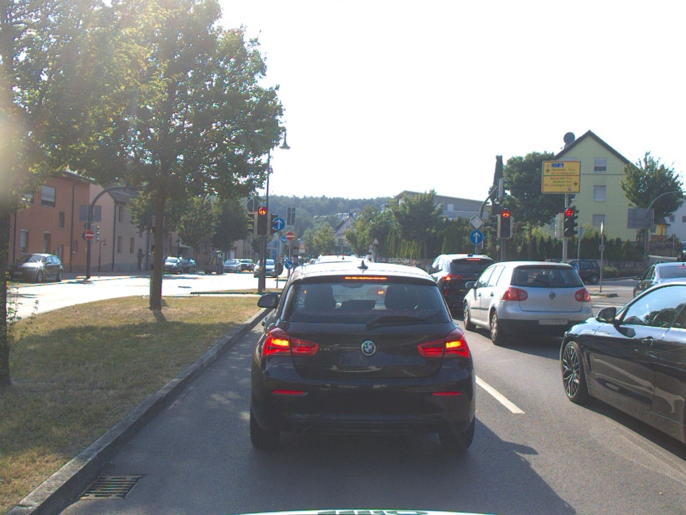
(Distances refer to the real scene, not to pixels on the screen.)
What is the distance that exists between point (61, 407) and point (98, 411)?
40 centimetres

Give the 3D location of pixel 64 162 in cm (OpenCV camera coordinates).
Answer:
(-288, -94, 712)

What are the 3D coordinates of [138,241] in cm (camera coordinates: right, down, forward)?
(-1996, -147, 6737)

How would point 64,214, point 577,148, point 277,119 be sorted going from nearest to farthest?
point 277,119 < point 64,214 < point 577,148

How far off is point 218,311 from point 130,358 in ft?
27.6

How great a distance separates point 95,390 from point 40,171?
2.37 meters

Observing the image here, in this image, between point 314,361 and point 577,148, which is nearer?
point 314,361

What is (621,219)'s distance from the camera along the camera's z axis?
68588mm

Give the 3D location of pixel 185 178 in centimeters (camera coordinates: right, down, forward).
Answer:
(-355, -170, 1559)

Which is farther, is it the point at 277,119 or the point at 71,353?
the point at 277,119

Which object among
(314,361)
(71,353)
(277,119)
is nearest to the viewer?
(314,361)

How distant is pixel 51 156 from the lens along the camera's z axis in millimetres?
7129

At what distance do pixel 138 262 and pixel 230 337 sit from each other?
58.6m

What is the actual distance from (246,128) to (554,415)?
36.2 ft

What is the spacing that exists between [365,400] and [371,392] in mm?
121

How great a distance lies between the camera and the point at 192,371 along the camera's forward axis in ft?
27.3

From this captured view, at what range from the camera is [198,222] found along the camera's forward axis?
248 ft

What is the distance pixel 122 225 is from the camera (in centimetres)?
6268

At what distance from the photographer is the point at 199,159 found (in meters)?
16.3

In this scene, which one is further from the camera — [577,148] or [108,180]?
[577,148]

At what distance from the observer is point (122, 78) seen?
648 centimetres

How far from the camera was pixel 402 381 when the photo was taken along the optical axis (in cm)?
483

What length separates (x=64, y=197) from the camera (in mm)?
50712
